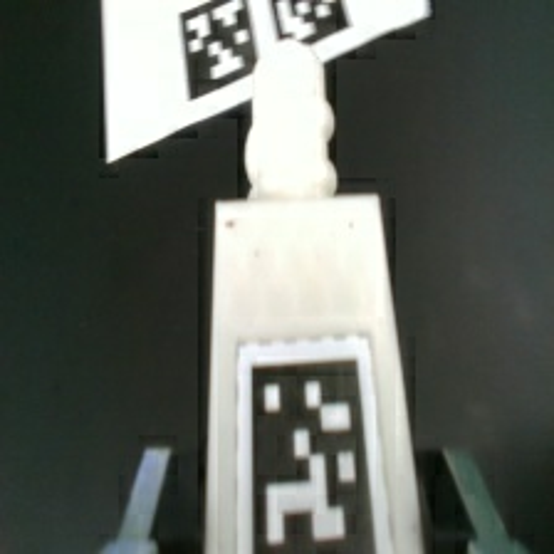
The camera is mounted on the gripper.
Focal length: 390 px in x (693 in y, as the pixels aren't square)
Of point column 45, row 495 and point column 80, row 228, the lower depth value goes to point column 45, row 495.
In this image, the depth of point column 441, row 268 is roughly 20.5 centimetres.
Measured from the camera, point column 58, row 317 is 21.3 centimetres away.
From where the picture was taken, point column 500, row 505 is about 17.0 centimetres away.
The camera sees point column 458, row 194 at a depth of 21.7 centimetres.
